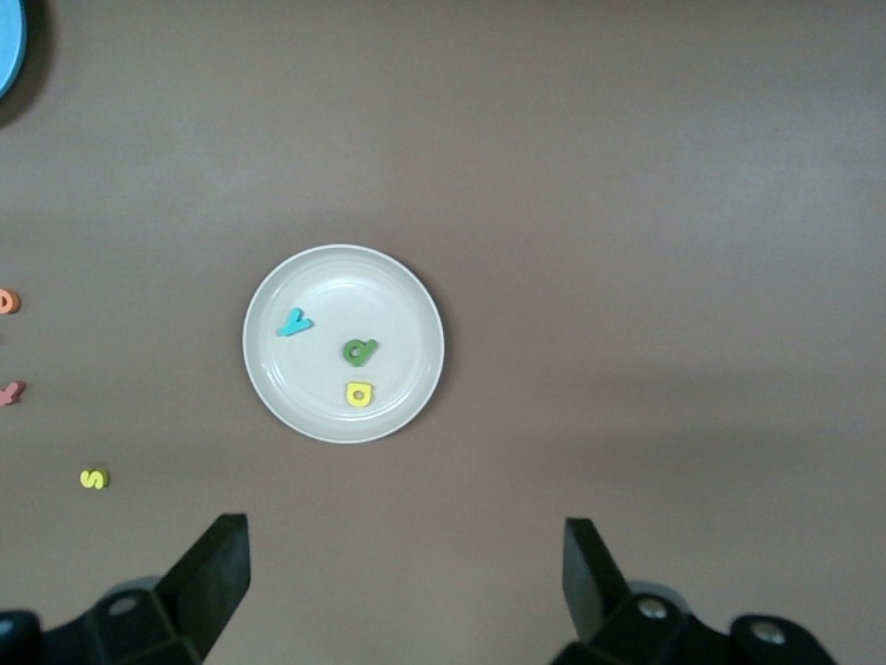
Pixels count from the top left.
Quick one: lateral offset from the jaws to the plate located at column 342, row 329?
Just about 9.1 cm to the left.
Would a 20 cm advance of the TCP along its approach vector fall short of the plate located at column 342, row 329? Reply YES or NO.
YES.
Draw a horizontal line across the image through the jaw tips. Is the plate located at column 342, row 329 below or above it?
The plate located at column 342, row 329 appears above the jaw tips in the image.
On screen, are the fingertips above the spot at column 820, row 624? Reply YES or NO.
YES.
